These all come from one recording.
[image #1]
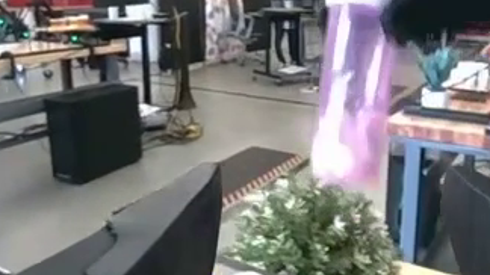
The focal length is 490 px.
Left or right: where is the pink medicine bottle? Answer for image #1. Right.
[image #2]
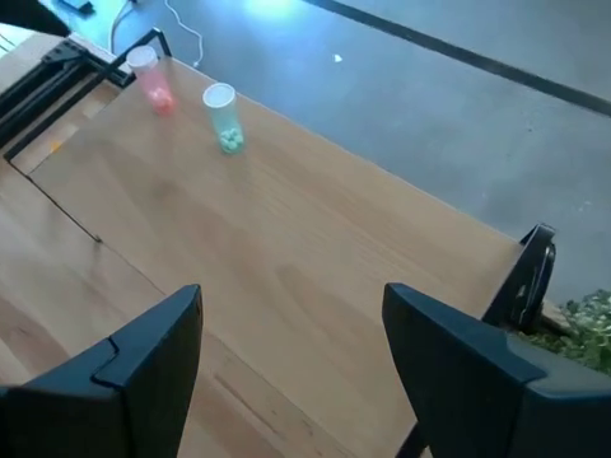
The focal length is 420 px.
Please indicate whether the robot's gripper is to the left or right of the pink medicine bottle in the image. Right.
